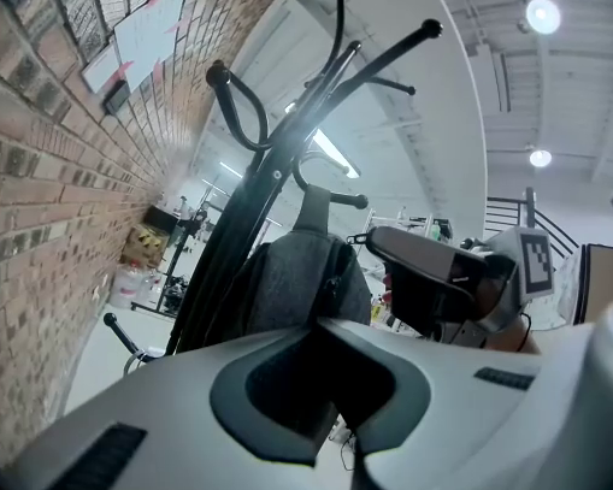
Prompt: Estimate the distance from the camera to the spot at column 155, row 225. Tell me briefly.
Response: Around 191 cm.

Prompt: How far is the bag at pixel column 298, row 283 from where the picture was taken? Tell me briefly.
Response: That's 13 cm.

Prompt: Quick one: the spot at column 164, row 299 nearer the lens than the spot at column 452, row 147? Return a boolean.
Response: false

